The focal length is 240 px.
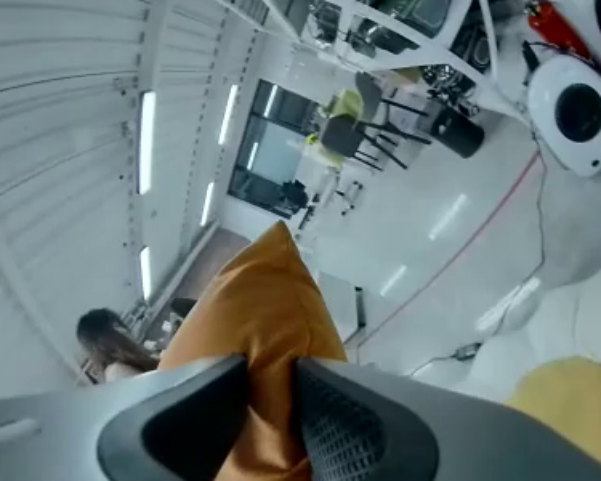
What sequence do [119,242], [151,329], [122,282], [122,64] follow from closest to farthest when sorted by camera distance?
[122,64] < [119,242] < [122,282] < [151,329]

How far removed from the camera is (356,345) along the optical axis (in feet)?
5.866

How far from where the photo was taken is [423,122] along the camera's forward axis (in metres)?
1.446

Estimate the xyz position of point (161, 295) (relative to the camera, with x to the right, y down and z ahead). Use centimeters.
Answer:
(-290.7, 118.0, 454.1)

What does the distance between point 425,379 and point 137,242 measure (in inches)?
156.50

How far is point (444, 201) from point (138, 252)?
158.41 inches

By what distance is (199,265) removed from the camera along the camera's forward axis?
5017 millimetres

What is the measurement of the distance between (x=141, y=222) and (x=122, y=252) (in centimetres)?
60.5

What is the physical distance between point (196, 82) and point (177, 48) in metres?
0.886

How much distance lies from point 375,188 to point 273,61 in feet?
12.860

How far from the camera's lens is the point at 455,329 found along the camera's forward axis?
1010 millimetres

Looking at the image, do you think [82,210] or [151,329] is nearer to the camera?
[82,210]

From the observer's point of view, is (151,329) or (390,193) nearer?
(390,193)

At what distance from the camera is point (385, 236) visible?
209.7 centimetres

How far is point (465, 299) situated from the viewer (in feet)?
3.384

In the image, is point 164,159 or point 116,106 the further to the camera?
point 164,159

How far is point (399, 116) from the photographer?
8.323 feet

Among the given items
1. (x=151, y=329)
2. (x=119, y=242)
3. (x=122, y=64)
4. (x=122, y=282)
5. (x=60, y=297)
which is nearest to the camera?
(x=122, y=64)

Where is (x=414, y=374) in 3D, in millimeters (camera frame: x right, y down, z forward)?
(596, 684, 1121)

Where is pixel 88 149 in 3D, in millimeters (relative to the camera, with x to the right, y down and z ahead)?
(-2052, -899, 1783)

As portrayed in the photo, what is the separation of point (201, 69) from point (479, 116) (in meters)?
3.806

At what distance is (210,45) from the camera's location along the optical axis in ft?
10.004

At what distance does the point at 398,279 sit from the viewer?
5.414ft
